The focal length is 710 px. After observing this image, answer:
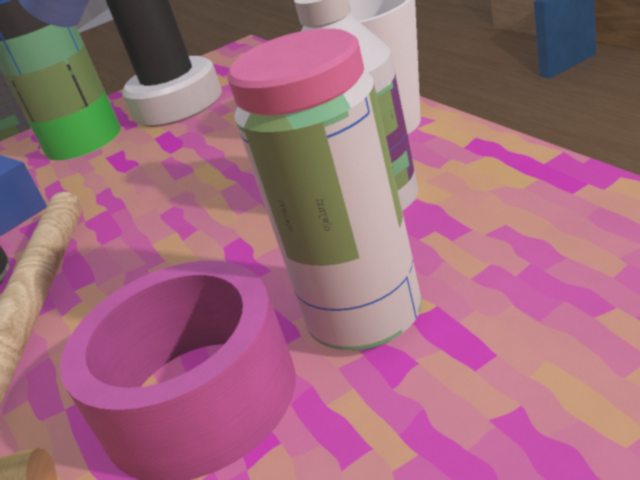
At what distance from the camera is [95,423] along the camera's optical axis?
30.7 cm

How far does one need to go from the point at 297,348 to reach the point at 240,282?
50 mm

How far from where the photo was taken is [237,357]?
0.299 metres

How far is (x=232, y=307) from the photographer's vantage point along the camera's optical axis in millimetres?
362

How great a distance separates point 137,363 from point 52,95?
13.90 inches

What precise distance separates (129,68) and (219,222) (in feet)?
11.394

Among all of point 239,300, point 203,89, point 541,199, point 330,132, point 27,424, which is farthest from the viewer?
point 203,89

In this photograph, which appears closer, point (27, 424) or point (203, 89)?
point (27, 424)

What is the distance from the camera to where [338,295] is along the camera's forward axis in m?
0.329

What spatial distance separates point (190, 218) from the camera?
512 millimetres

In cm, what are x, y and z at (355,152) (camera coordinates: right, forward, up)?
(1.5, 29.4, 3.6)

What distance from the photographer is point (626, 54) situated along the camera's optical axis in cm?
240.2

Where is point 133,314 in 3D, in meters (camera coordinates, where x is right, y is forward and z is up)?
(-0.095, 0.362, -0.038)

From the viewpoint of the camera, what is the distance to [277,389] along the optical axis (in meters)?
0.326

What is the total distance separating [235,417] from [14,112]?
2.800 meters

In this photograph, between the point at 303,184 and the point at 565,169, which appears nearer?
the point at 303,184

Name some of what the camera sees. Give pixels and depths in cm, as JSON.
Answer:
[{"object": "jar", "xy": [328, 185], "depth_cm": 29.6}]

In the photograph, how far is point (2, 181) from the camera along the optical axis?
1.824ft
